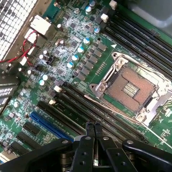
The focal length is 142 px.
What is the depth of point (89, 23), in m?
0.204
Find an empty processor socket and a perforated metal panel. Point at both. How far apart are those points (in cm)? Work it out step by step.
Empty processor socket: pixel (131, 87), depth ≈ 20.3 cm
Perforated metal panel: pixel (0, 25), depth ≈ 14.6 cm
Difference in the image plane ≈ 17.0 cm
Depth difference = 20.3 − 14.6 = 5.7 cm
Total distance = √(difference in the image plane² + depth difference²) = √(17.0² + 5.7²) = 17.9 cm
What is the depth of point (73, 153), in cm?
10.1
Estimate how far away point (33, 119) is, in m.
0.214
